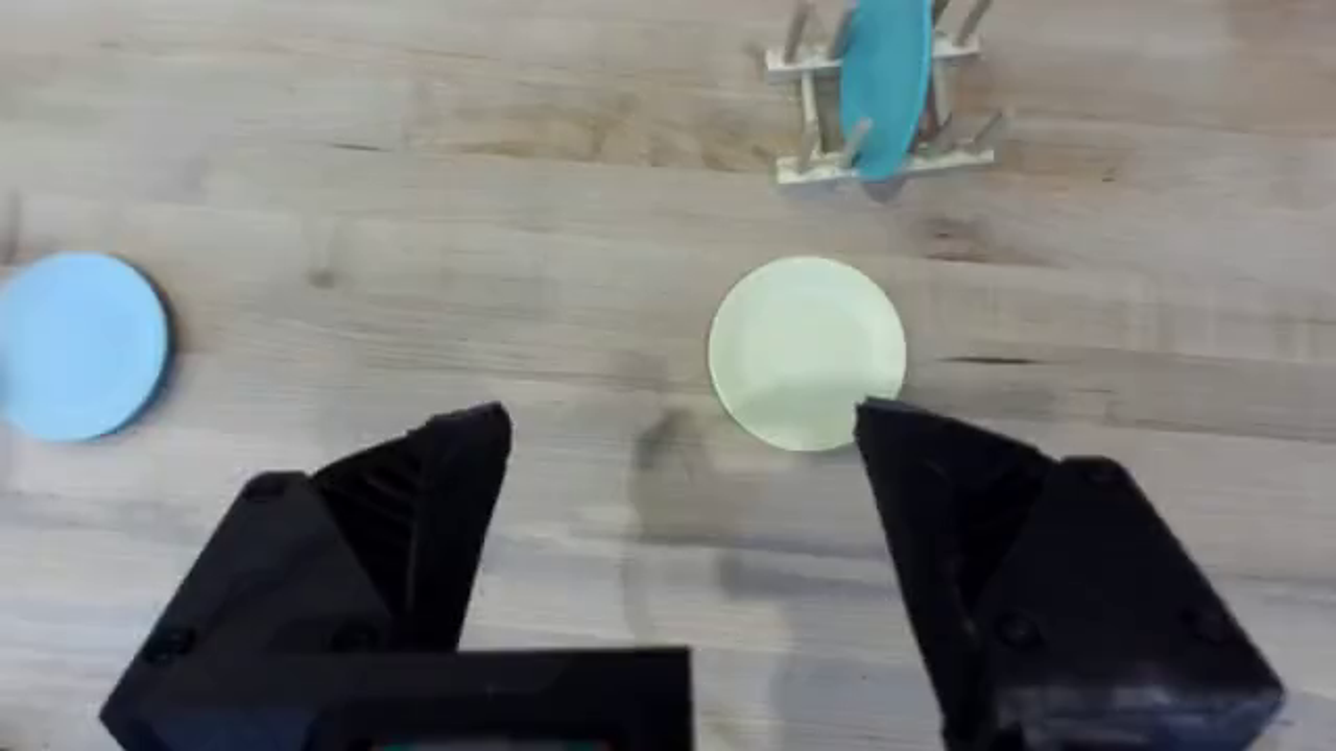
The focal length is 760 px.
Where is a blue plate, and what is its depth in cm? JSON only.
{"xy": [80, 345], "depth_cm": 46.3}
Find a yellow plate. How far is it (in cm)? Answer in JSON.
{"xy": [806, 351], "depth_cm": 44.7}
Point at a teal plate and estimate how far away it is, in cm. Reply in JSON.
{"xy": [886, 80], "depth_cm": 39.3}
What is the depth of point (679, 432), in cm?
45.3
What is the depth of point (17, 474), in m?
0.462
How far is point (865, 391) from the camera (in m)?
0.443
